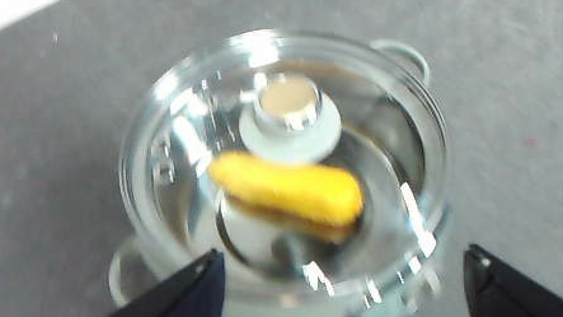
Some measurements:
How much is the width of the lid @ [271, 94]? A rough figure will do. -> 0.24 metres
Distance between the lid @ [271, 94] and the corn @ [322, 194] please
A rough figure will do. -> 0.12 metres
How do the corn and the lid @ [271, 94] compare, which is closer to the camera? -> the lid
